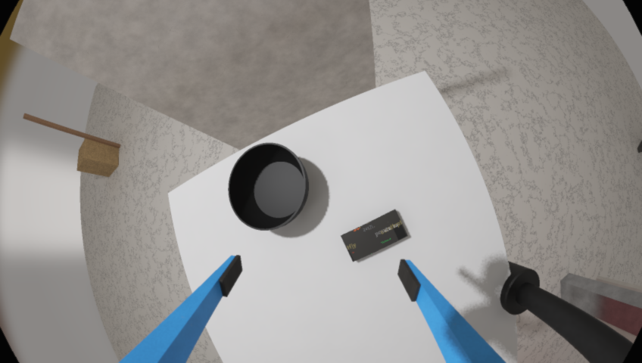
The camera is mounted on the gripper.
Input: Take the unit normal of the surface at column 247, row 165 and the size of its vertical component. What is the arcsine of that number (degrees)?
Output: 15
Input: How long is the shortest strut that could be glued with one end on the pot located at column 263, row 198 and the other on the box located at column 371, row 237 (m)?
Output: 0.072
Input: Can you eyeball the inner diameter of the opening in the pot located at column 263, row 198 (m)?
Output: 0.134
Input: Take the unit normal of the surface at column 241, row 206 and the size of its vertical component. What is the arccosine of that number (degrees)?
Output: 78
